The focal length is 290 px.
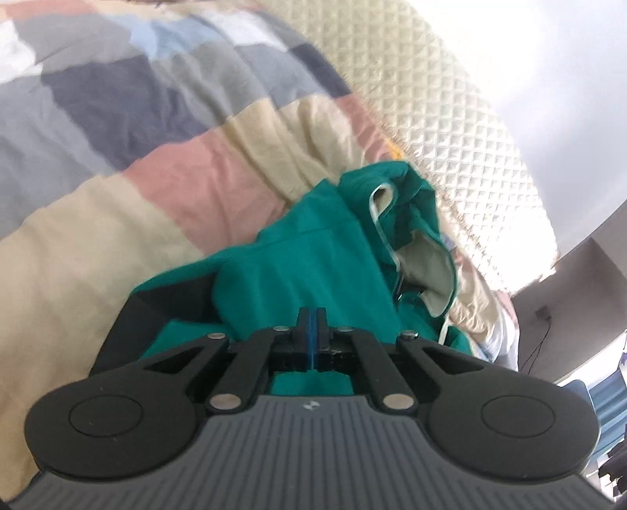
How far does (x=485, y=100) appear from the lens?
801 millimetres

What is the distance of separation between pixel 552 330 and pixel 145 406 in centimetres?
198.0

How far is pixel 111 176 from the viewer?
0.202m

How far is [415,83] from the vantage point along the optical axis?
0.803 metres

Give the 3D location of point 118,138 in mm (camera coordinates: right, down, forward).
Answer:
(-193, -107, 228)

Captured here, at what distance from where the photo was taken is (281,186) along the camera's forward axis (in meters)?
0.412

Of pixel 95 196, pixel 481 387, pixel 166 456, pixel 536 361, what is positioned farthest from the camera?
pixel 536 361

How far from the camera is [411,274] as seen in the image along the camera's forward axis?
0.492m

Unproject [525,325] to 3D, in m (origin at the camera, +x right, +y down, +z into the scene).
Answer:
(1.303, 0.479, 1.434)

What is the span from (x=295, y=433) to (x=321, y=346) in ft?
0.173

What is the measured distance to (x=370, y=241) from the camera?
384mm

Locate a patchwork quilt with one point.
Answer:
(129, 220)

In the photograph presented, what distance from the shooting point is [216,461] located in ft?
0.134

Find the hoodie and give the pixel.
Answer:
(298, 267)

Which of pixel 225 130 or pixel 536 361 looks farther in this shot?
pixel 536 361

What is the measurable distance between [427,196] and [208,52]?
1.605 ft

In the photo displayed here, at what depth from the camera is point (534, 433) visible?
4.0 centimetres

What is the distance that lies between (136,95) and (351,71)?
72.2 centimetres

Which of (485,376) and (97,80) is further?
(97,80)
